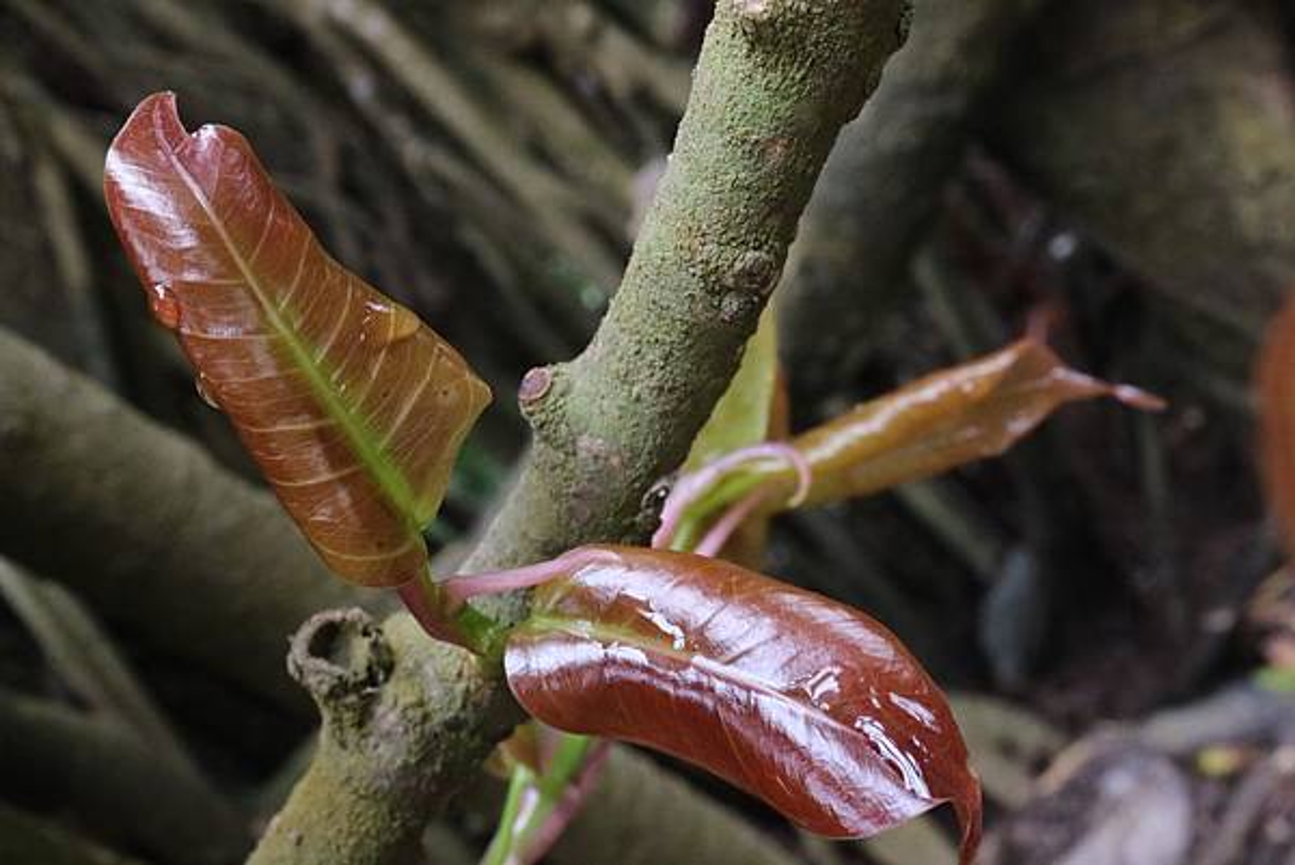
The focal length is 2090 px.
less depth (the knot on branch located at x=339, y=661 vs the young leaf located at x=294, y=344):
The young leaf.
Distance (the knot on branch located at x=339, y=661, the young leaf located at x=294, y=344):
7.1 cm.
the young leaf located at x=294, y=344 max extent:
6.9 cm.
object width the knot on branch located at x=339, y=661:
1.6 cm.
